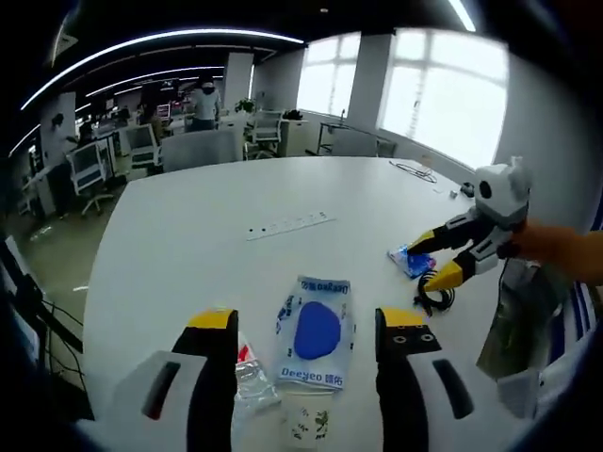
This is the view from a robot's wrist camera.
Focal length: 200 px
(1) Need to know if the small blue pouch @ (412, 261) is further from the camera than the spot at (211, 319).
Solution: Yes
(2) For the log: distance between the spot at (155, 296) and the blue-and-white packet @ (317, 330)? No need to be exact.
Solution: 0.31m
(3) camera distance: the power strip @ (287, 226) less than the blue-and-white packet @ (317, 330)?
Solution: No
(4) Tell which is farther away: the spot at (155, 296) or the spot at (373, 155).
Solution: Probably the spot at (373, 155).
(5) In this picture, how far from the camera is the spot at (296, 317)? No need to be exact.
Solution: Estimated at 0.31m.
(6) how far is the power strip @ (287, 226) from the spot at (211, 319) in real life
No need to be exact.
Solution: Close to 0.46m.
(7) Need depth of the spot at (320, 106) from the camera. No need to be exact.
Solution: 3.47m, roughly.
